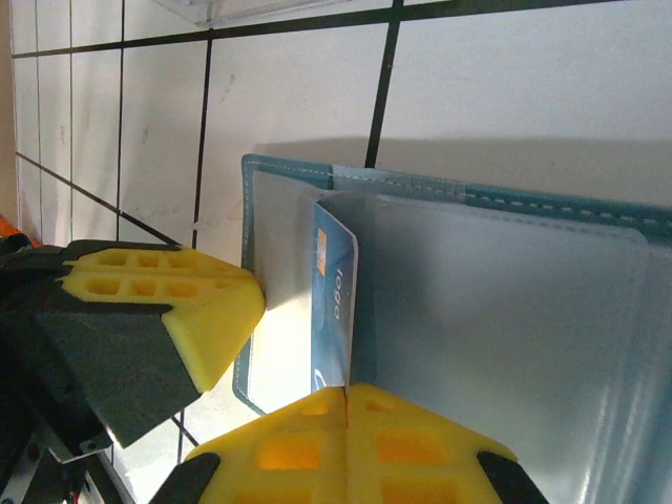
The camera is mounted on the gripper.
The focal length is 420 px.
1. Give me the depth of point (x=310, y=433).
7.0 centimetres
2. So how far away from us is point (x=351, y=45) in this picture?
12.6 centimetres
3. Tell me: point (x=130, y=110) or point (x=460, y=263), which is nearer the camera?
Point (x=460, y=263)
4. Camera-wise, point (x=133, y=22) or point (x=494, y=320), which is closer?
Point (x=494, y=320)
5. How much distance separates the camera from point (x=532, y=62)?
9.1 centimetres
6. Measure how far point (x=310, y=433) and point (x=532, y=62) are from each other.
9.0 centimetres
